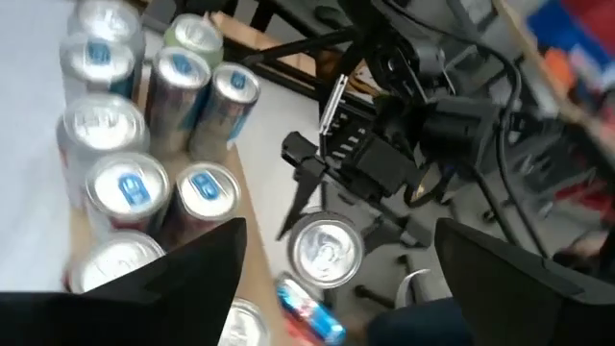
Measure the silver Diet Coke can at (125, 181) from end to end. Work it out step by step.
Physical size ~ 5.5 cm
Edge pixels: (121, 153), (132, 228)
Size in the image = sqrt((132 - 121)**2 + (228 - 153)**2) = 76 px
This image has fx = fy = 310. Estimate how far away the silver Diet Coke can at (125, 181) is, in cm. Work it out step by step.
Depth = focal length * physical size / size in the image = 310 * 5.5 / 76 = 22.4 cm
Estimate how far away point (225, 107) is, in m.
0.318
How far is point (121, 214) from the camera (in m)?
0.210
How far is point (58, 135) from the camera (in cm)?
23.7
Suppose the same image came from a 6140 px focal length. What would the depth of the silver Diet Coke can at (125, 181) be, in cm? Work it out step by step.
Depth = focal length * physical size / size in the image = 6140 * 5.5 / 76 = 444.3 cm
